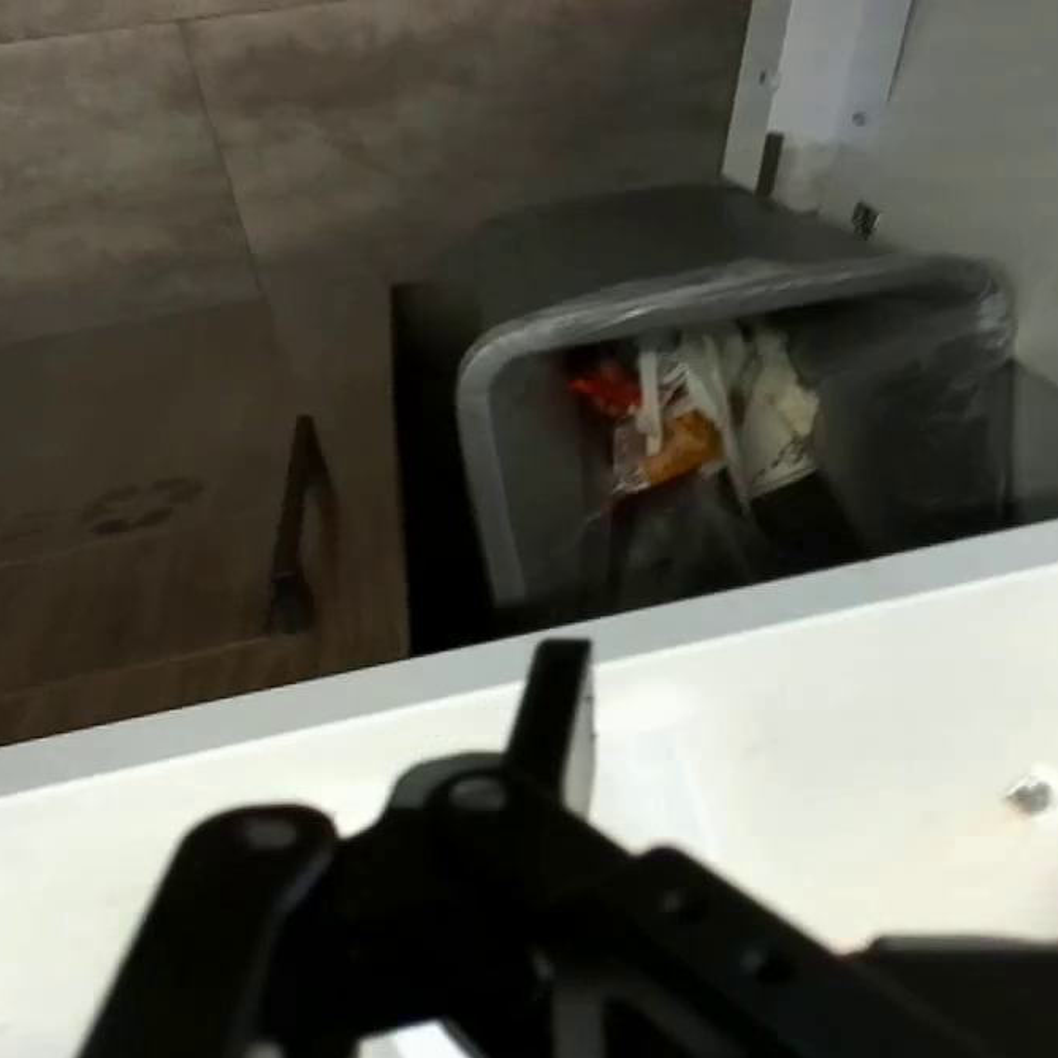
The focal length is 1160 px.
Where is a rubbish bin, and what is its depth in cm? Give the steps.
Location: (602, 295)
Endpoints: (456, 434), (1010, 319)
Size in pixels = sqrt((1010 - 456)^2 + (434 - 319)^2) = 566 px
Real size ≈ 39.5 cm
Depth = focal length * real size / size in pixels = 1160 * 39.5 / 566 = 81.0 cm
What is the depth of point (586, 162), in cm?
122.9
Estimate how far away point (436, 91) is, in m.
1.165
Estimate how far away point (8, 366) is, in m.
1.070
